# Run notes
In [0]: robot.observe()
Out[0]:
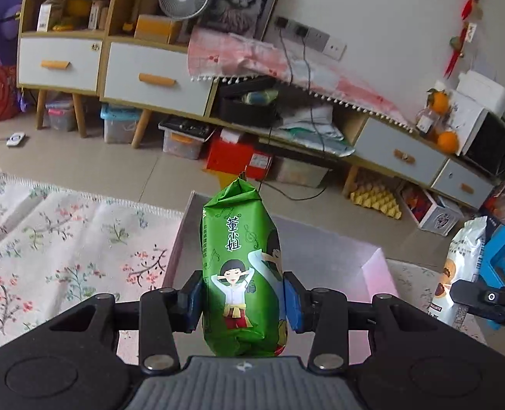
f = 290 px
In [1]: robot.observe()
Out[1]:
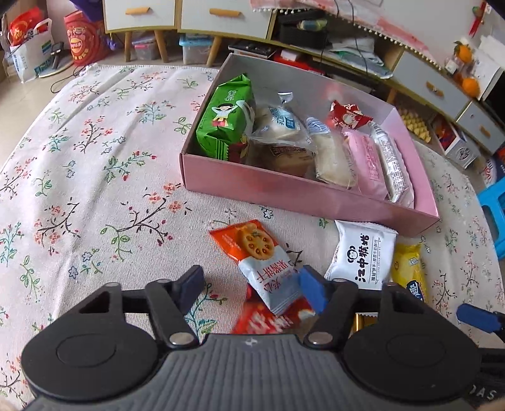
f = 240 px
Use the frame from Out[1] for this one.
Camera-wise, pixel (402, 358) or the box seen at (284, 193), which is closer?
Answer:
Pixel (402, 358).
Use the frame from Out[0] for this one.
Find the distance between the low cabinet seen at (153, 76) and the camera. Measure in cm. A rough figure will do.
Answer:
80 cm.
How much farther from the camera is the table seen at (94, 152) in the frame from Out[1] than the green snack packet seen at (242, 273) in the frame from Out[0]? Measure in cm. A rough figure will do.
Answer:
7 cm.
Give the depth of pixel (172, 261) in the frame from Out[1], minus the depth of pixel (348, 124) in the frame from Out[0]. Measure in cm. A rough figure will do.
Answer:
-87 cm.
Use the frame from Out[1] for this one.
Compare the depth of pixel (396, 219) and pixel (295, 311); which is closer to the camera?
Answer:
Pixel (295, 311).
